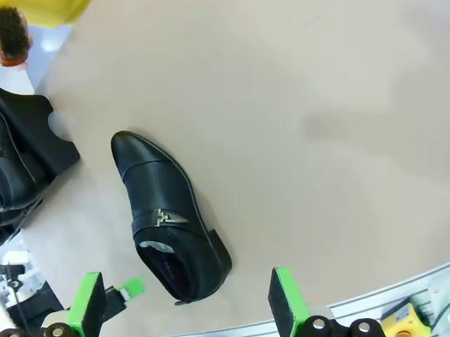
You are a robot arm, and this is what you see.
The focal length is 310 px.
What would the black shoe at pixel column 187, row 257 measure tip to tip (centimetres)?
27.0
